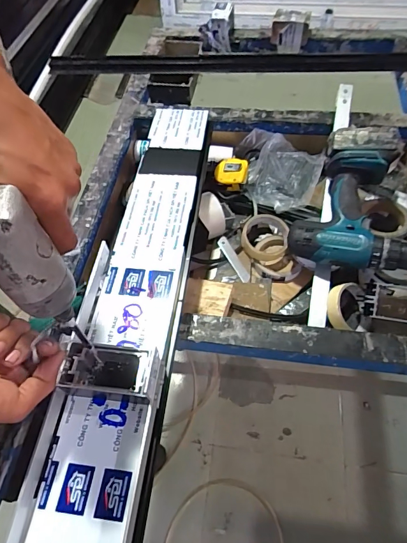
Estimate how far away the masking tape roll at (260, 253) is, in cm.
68.7
